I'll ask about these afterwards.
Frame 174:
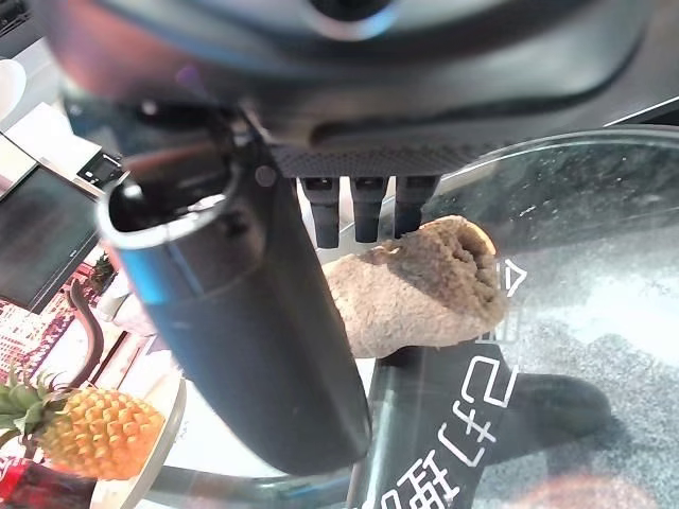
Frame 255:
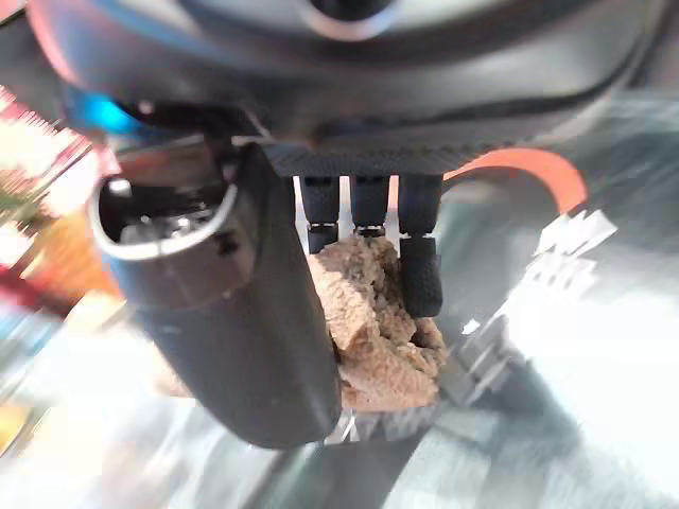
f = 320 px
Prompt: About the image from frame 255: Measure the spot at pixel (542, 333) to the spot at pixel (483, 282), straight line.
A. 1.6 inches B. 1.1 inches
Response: A. 1.6 inches

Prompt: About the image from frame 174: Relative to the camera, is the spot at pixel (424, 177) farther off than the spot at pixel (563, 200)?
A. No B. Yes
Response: A. No

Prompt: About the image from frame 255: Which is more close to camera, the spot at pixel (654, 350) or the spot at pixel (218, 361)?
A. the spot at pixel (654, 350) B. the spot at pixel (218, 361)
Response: B. the spot at pixel (218, 361)

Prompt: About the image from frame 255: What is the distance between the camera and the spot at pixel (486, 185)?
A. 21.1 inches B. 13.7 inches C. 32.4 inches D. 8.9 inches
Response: D. 8.9 inches

